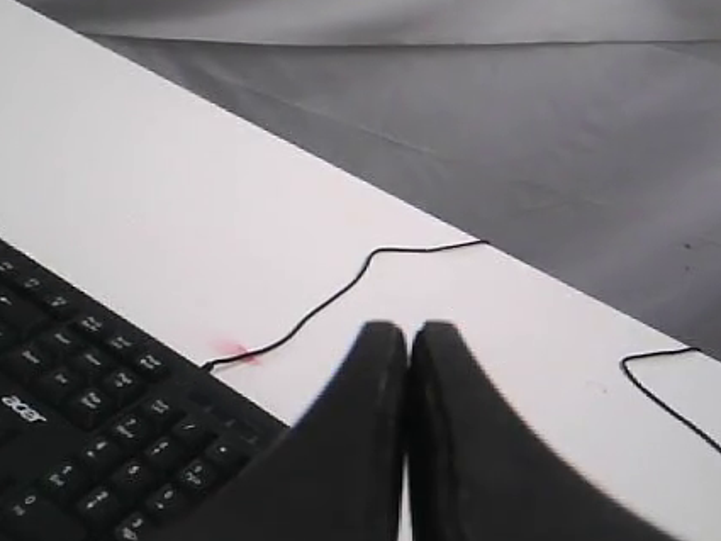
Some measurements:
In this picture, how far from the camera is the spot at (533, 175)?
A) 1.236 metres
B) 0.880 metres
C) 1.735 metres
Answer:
A
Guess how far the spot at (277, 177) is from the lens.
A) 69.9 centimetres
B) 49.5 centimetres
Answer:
A
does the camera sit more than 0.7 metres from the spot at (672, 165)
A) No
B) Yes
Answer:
B
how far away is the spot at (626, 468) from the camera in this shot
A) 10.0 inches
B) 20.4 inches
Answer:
B
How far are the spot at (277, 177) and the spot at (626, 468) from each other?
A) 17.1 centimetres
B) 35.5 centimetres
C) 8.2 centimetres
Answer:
B
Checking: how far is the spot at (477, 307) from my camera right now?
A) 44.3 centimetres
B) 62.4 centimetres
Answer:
B
